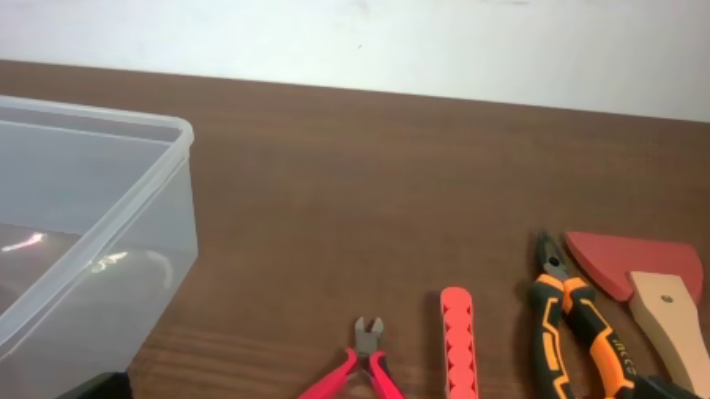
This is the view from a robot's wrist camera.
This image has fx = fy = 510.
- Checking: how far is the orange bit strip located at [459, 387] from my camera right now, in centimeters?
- I'd say 25.8 cm.
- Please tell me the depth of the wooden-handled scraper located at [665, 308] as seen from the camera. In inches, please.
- Roughly 12.2 in from the viewpoint.
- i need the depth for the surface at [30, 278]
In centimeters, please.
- 34.7 cm.
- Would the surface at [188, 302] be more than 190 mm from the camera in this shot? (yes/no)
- Yes
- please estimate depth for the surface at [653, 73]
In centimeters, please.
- I'd say 56.0 cm.
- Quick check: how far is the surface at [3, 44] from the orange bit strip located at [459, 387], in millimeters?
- Straight line: 698 mm.
